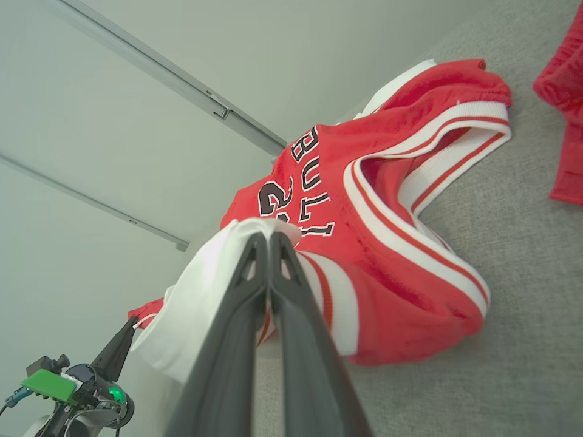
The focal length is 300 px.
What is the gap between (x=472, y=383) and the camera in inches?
5.09

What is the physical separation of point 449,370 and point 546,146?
4.32 inches

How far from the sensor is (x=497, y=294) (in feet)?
0.44

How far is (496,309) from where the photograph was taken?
133 millimetres

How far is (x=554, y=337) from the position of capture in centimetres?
11.5

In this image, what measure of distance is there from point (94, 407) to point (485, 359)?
0.39 meters

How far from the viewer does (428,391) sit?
142mm

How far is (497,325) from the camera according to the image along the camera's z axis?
13.1 centimetres

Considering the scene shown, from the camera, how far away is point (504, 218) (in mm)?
146

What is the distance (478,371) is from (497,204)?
0.08m

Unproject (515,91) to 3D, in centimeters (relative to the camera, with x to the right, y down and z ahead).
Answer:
(11.8, -6.7, 16.7)

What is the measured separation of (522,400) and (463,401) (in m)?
0.02

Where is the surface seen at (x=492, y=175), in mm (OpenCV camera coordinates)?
(100, -22, 160)

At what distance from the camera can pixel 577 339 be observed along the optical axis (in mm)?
110

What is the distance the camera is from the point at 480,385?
0.417 ft

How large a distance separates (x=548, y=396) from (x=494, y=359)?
0.79 inches

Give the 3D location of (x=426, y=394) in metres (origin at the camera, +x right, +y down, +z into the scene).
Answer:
(0.061, 0.081, 0.142)

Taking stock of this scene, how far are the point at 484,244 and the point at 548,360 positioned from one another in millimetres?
52
